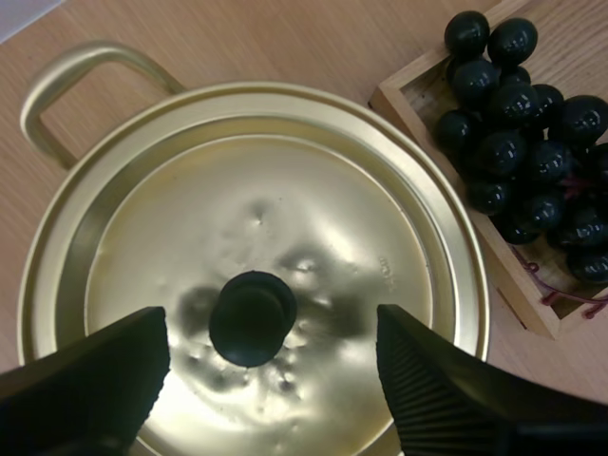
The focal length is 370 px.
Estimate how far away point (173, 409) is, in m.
0.136
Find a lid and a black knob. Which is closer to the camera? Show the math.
Lid: pixel (313, 218), depth: about 13.9 cm
Black knob: pixel (251, 318), depth: about 10.9 cm
Depths: 10.9 < 13.9
Closer to the camera: black knob
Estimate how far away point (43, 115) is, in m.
0.209
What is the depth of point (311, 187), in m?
0.141
